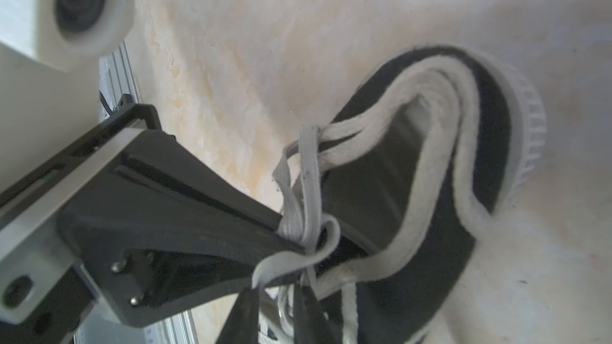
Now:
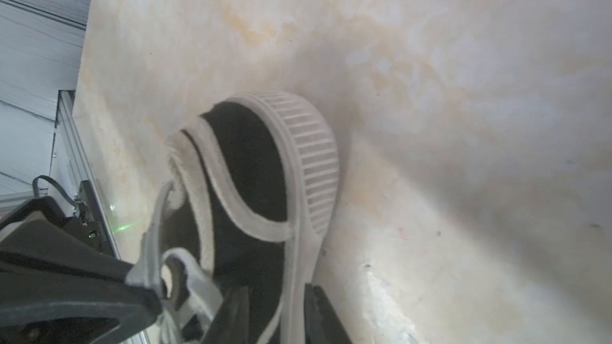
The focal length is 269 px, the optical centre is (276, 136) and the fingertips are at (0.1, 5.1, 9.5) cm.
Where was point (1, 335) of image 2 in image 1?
[131, 255]
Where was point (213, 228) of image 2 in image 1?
[434, 209]
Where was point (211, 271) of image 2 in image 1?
[410, 255]
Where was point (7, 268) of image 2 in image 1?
[143, 181]
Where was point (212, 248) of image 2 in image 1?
[424, 232]
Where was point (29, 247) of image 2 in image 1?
[162, 162]
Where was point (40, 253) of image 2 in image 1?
[176, 172]
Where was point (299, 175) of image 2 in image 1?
[521, 166]
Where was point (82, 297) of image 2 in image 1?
[231, 236]
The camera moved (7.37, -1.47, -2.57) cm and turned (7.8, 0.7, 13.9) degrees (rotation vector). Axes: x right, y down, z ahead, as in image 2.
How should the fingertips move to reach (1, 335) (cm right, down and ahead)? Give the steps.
In image 1: (131, 255)
Lens distortion: small
Without the rotation = (131, 255) rotated by (-7.8, -0.7, -13.9) degrees = (155, 338)
Shift in x = 155 - 1 = 154 px
Pixels from centre = 155 - 276 = -121 px
Depth = (focal length · move right - pixels from centre · move ahead) / shift = (269 · 7.37 - (-121) · (-2.57)) / 154 = (1982.53 - 310.97) / 154 = 1671.56 / 154 = 10.9 cm
Right of the camera ≈ -11.2 cm
Down from the camera ≈ 7.5 cm
Offset = (right, down, depth) - fingertips = (-11.2, 7.5, 10.9) - (0.1, 5.1, 9.5) = (-11.3, 2.4, 1.4) cm
Would the fingertips close on that exact spot? no
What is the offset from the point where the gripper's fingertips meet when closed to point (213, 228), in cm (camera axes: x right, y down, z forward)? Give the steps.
In image 1: (434, 209)
Lens distortion: small
Without the rotation = (434, 209) rotated by (-7.8, -0.7, -13.9) degrees = (453, 207)
Shift in x = 453 - 213 = 240 px
Pixels from centre = 453 - 276 = 177 px
Depth = (focal length · move right - pixels from centre · move ahead) / shift = (269 · 7.37 - 177 · (-2.57)) / 240 = (1982.53 - (-454.89)) / 240 = 2437.42 / 240 = 10.2 cm
Right of the camera ≈ -2.4 cm
Down from the camera ≈ 3.2 cm
Offset = (right, down, depth) - fingertips = (-2.4, 3.2, 10.2) - (0.1, 5.1, 9.5) = (-2.5, -1.9, 0.7) cm
Would the fingertips close on that exact spot? maybe
